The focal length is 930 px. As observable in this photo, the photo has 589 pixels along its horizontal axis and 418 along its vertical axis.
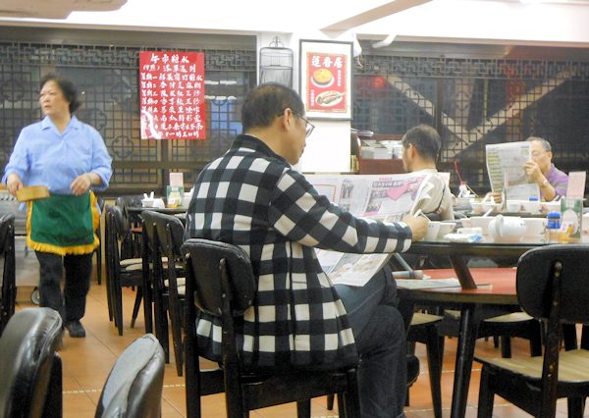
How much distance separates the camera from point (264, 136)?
2.60 meters

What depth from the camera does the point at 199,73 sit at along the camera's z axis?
8773 mm

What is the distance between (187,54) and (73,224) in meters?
3.95

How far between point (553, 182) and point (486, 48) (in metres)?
3.72

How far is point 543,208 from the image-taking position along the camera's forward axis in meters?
4.74

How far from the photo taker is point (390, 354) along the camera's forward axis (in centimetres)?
270

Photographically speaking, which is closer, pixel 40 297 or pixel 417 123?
pixel 40 297

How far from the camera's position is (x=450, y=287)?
279 cm

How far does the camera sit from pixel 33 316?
4.12 feet

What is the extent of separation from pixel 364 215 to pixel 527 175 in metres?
2.94

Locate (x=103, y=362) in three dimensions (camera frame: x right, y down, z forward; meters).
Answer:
(-0.97, 0.78, 4.70)

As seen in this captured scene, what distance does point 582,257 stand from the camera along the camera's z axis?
7.27 ft

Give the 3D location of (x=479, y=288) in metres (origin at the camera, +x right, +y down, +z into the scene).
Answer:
(0.56, 0.24, 2.79)

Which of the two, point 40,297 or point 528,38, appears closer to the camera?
point 40,297

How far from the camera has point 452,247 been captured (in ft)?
8.84

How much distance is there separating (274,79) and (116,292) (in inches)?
138

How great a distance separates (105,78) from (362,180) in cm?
636

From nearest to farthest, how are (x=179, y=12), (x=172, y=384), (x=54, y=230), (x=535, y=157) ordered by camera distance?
(x=172, y=384) → (x=54, y=230) → (x=535, y=157) → (x=179, y=12)

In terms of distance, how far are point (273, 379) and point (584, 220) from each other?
1.43m

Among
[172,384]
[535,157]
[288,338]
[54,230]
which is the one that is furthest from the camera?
[535,157]

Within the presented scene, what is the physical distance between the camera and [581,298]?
2.25 metres

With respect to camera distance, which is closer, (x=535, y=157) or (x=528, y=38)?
(x=535, y=157)

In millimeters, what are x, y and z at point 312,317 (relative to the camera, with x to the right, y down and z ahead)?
(47, 282, 2404)
